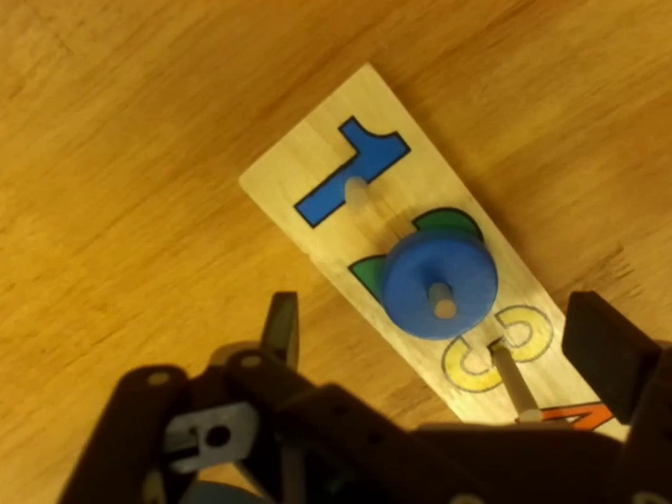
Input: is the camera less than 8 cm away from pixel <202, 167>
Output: no
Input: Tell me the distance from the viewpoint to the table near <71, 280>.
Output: 18.3 cm
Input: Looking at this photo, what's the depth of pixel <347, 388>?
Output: 20.1 cm
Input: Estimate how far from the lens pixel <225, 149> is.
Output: 16.5 cm
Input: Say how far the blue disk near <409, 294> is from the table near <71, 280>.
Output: 11.9 cm
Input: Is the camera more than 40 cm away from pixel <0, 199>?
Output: no
